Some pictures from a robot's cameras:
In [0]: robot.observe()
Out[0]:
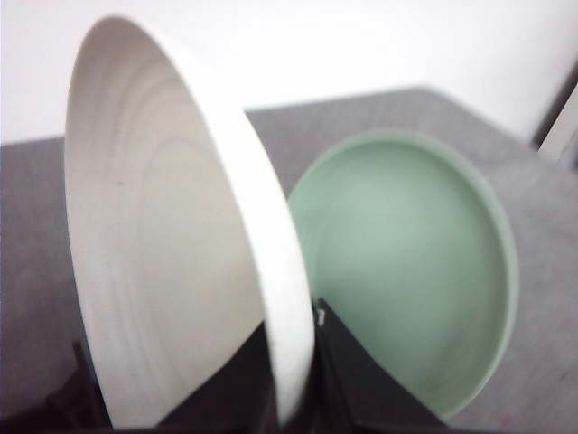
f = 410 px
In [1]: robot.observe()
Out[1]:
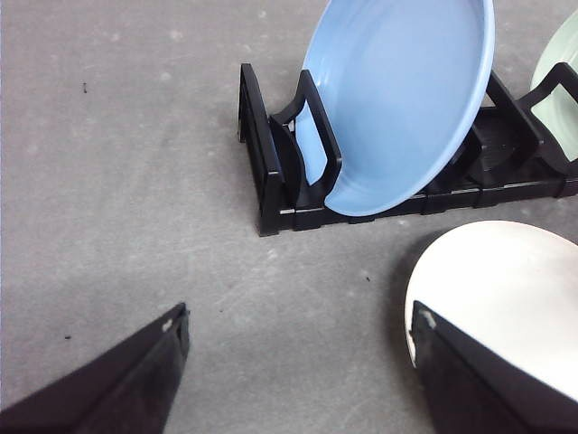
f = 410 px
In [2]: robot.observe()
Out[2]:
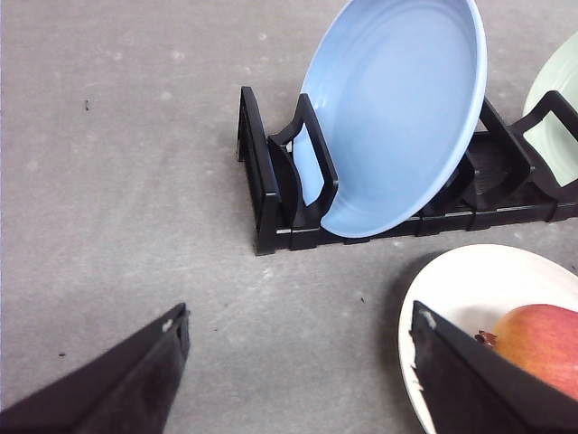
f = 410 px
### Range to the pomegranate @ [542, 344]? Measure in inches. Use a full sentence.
Measured from the camera, the pomegranate @ [542, 344] is 10.2 inches away.

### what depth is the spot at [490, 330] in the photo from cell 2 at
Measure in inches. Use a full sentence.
In camera coordinates, the spot at [490, 330] in the photo from cell 2 has a depth of 13.4 inches.

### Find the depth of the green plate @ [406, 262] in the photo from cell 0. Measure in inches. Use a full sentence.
From the lens, the green plate @ [406, 262] in the photo from cell 0 is about 11.9 inches away.

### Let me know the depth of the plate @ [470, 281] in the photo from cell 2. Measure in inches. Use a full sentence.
The plate @ [470, 281] in the photo from cell 2 appears at a camera distance of 13.9 inches.

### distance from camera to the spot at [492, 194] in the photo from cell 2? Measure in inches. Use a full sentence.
The camera is separated from the spot at [492, 194] in the photo from cell 2 by 15.4 inches.

